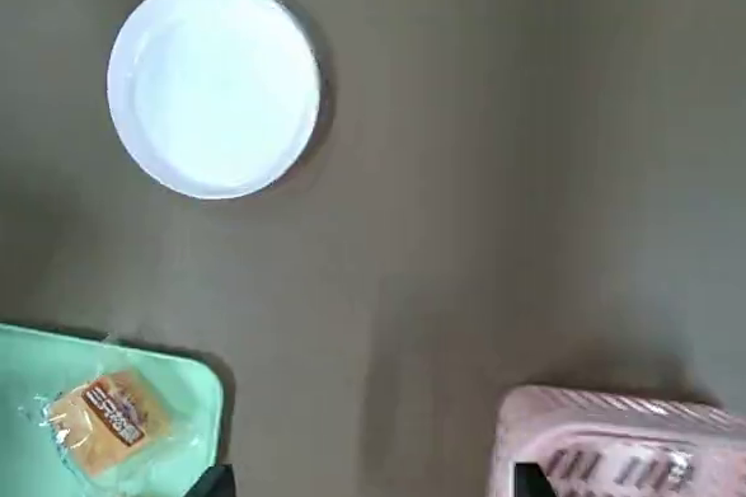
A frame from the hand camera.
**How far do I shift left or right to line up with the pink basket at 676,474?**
27.4 cm right to line up with the pink basket at 676,474.

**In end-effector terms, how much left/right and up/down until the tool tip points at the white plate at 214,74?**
Needs 16.3 cm left and 21.8 cm up to point at the white plate at 214,74.

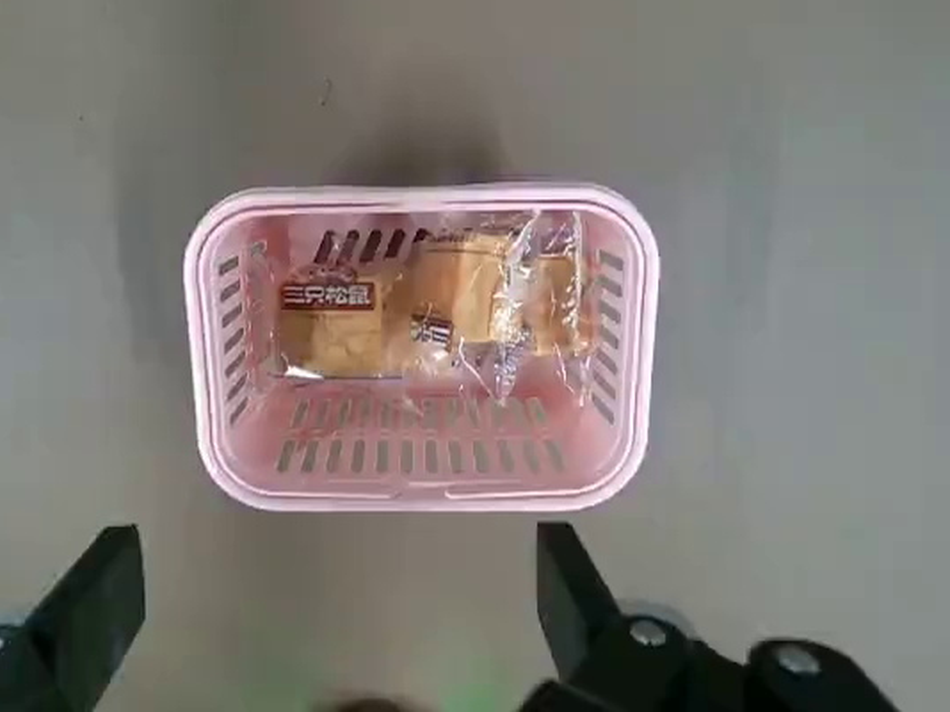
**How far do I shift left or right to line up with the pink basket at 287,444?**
6.1 cm left to line up with the pink basket at 287,444.

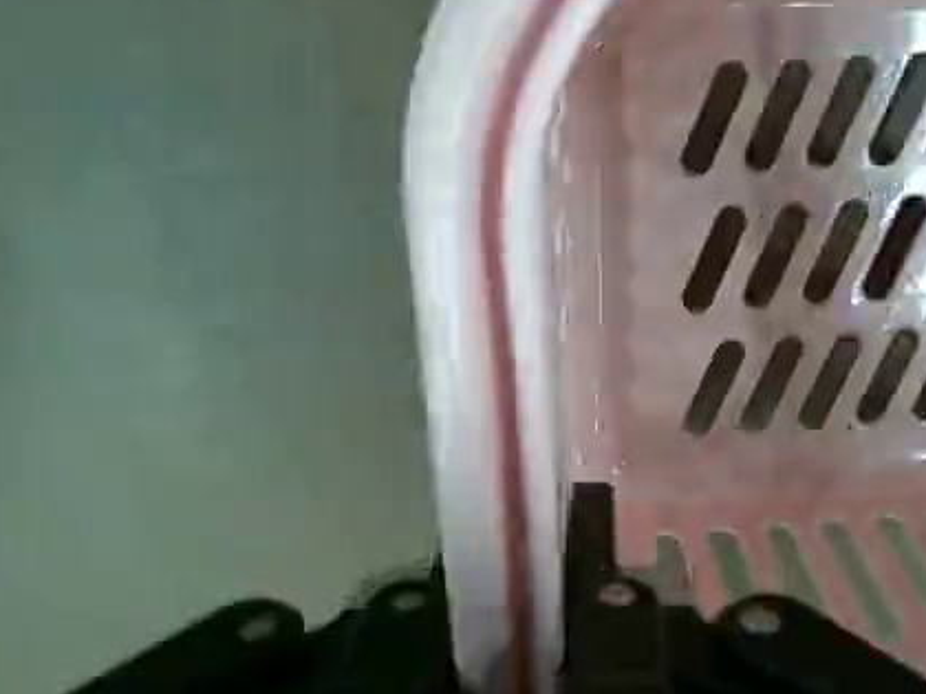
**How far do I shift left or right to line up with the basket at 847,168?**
8.6 cm right to line up with the basket at 847,168.

